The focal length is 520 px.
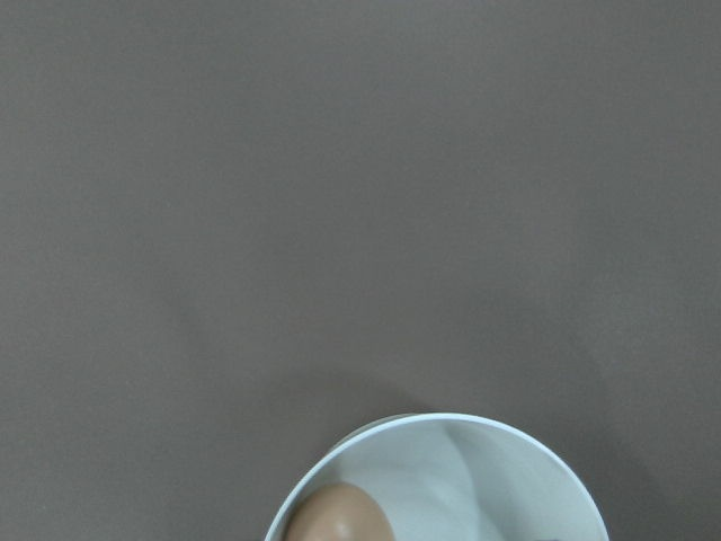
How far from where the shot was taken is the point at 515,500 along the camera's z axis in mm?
204

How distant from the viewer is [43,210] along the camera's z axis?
7.98 inches

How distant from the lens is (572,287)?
0.727 ft

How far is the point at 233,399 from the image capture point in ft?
0.683

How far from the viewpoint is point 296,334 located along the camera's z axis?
0.692 feet

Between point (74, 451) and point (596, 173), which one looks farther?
point (596, 173)

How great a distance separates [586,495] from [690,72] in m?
0.184

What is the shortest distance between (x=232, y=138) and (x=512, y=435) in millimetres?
153

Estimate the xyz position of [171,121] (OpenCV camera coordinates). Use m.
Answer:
(-0.075, -0.060, 0.208)

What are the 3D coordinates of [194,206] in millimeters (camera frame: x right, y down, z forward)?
(-66, -27, 208)

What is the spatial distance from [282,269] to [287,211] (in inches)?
0.93

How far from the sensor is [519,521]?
20.5cm

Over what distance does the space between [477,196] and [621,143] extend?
0.068 metres

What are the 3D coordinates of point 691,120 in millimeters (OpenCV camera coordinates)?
(144, -67, 228)

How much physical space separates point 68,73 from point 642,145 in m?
0.238

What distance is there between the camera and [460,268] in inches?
8.55

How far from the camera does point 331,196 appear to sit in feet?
0.699

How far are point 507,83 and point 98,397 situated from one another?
0.208 meters

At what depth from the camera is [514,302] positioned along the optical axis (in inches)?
8.62
